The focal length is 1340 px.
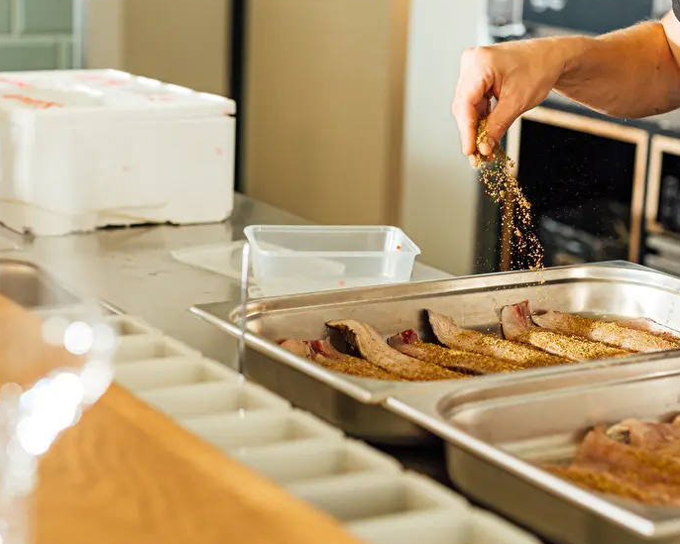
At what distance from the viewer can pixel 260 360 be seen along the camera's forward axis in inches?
50.3

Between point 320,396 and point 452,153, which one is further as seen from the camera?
point 452,153

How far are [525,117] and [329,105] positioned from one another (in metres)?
1.46

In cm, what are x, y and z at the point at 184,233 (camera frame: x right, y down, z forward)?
(-24, -6, 206)

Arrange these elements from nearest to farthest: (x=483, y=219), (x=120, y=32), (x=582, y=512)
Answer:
(x=582, y=512), (x=483, y=219), (x=120, y=32)

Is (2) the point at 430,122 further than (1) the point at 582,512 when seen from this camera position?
Yes

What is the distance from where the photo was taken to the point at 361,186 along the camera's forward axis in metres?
5.07

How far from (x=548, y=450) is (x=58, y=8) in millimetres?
2372

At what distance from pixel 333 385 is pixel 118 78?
1.29 metres

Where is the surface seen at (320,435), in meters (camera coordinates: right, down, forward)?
(-0.02, 0.13, 1.08)

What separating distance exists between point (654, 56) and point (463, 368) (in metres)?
0.87

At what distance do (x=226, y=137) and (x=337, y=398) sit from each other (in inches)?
39.2

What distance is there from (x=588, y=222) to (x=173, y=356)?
2.56 meters

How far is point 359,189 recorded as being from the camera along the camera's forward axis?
5.08 metres

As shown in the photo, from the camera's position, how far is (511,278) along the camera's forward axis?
162 cm

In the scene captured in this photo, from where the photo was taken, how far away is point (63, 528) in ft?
2.87

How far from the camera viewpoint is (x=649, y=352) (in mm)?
1343

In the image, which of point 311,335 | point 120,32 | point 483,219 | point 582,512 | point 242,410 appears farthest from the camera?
point 120,32

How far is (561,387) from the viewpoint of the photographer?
1.20 metres

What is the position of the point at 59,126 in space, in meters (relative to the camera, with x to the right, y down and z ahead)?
(-0.41, -0.21, 1.95)

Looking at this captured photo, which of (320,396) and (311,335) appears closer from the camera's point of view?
(320,396)

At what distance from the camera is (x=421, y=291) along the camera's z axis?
1555 mm

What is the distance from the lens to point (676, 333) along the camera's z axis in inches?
62.6
